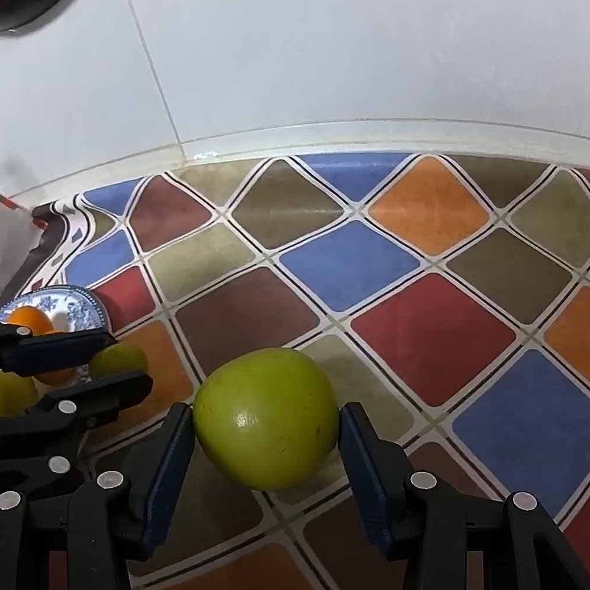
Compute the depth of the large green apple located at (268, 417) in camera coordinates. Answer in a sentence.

From where the picture was taken, the large green apple located at (268, 417) is about 0.104 meters away.

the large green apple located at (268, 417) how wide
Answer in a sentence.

Edge to edge, the large green apple located at (268, 417) spans 0.047 meters.

